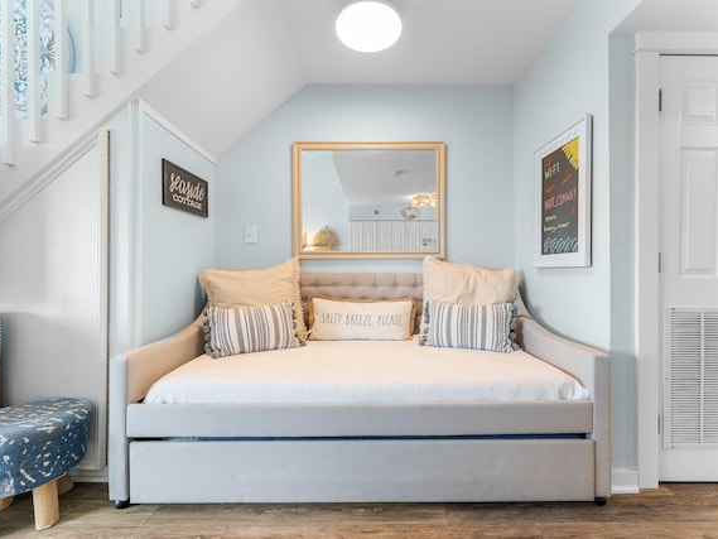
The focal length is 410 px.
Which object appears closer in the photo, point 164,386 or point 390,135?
point 164,386

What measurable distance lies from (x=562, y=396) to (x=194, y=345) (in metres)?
1.72

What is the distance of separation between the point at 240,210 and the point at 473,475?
206 cm

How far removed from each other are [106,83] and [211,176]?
0.91m

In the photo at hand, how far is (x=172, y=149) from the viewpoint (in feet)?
7.00

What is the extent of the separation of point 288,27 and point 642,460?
2.61 meters

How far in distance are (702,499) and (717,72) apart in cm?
179

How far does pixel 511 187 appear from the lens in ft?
8.82

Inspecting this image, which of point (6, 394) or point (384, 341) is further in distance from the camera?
point (384, 341)

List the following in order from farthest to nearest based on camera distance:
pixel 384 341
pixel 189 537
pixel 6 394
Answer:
1. pixel 384 341
2. pixel 6 394
3. pixel 189 537

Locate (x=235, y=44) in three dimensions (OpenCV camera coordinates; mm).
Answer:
(-590, -1077, 1990)

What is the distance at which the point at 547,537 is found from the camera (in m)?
1.43

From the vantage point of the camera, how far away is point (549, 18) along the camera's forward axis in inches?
78.7

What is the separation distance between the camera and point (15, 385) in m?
1.81

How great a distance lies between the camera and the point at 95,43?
72.2 inches

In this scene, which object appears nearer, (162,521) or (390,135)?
(162,521)

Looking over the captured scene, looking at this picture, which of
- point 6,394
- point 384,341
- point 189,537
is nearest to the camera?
point 189,537

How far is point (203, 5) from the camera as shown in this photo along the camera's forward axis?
1.79 metres

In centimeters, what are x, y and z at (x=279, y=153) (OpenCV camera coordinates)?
(-52, -76, 271)

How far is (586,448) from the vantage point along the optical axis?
5.03 feet

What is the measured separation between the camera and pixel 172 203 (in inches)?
83.5

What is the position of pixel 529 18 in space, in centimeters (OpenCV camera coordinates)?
(84, -124, 200)

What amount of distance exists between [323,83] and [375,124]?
42 cm
